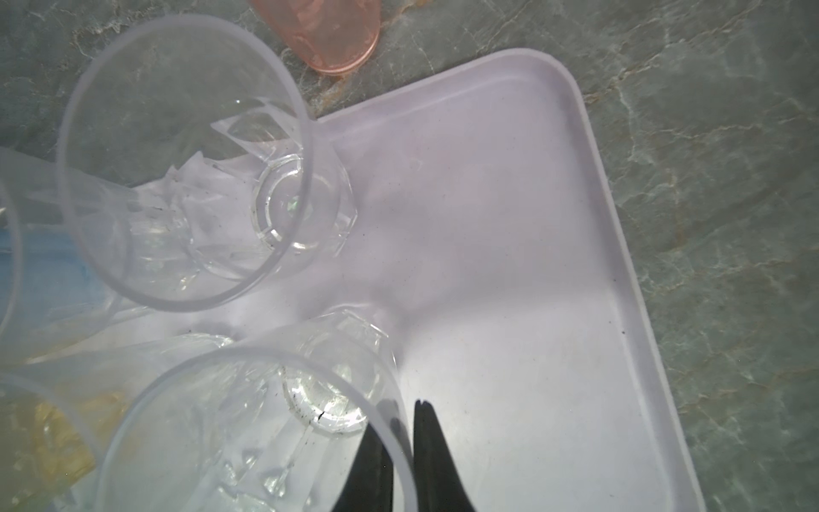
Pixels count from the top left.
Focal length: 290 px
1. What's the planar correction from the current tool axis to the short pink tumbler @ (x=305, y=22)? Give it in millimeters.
40 mm to the left, 117 mm up
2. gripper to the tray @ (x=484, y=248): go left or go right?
Right
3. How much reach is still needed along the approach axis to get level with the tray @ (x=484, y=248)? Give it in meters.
0.086 m
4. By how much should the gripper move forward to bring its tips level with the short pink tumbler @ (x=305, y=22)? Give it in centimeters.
9.8 cm
